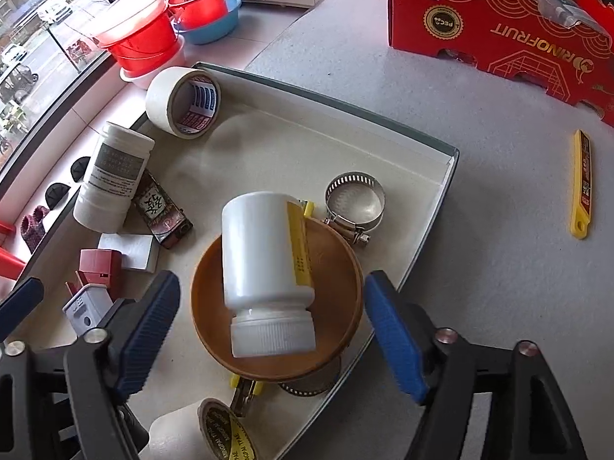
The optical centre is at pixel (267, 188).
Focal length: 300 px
Operator: What are the camera-frame x, y, z coordinates of the white bottle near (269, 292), in millimeters? The axes are x right, y down, z forward.
Robot: [-1, 34, 103]
